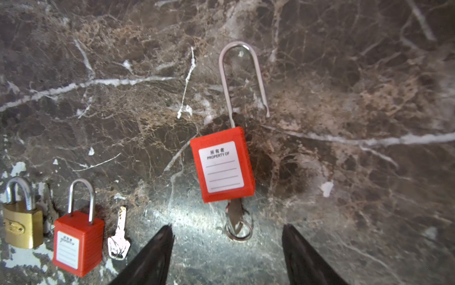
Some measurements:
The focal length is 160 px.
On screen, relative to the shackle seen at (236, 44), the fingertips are lower.
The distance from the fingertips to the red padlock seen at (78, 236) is 15.1 cm.
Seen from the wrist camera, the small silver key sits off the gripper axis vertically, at 7.3 cm down.
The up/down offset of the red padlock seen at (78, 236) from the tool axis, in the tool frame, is 5.2 cm down.
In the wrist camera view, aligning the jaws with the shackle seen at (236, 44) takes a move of 0.9 cm to the right and 9.6 cm up.
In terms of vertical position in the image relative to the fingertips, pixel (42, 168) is further up.
